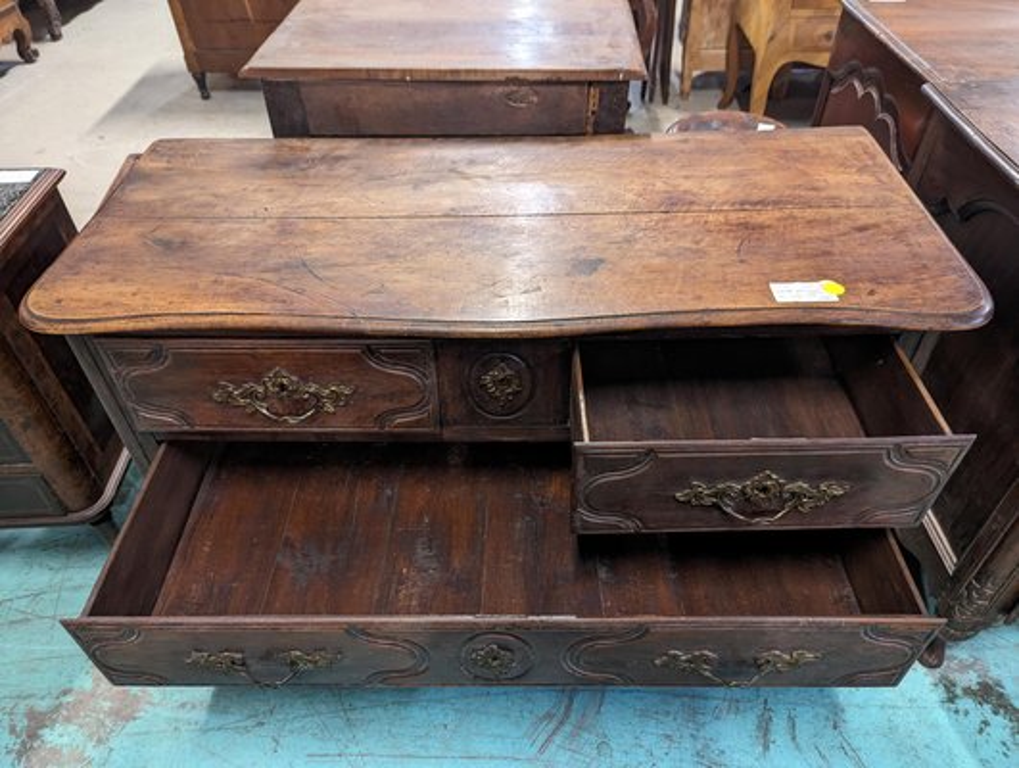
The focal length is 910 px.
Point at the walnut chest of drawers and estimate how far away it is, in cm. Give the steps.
Position in the image: (513, 413)
Edges: (114, 413), (966, 436)
Span in pixels = sqrt((966 - 114)**2 + (436 - 413)**2) = 852 px
True span ~ 114.2 cm
Distance = focal length * true span / span in pixels = 910 * 114.2 / 852 = 122.0 cm
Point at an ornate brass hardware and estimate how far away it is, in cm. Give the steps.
Position in the image: (710, 665)
Edges: (655, 665), (822, 657)
Span in pixels = sqrt((822 - 655)**2 + (665 - 657)**2) = 167 px
True span ~ 21.6 cm
Distance = focal length * true span / span in pixels = 910 * 21.6 / 167 = 117.7 cm
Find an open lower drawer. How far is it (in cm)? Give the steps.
Position in the image: (473, 580)
Edges: (112, 557), (933, 619)
Span in pixels = sqrt((933 - 112)**2 + (619 - 557)**2) = 823 px
True span ~ 117.3 cm
Distance = focal length * true span / span in pixels = 910 * 117.3 / 823 = 129.7 cm
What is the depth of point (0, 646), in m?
1.495
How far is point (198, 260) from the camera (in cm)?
117.2
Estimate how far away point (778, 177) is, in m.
1.308
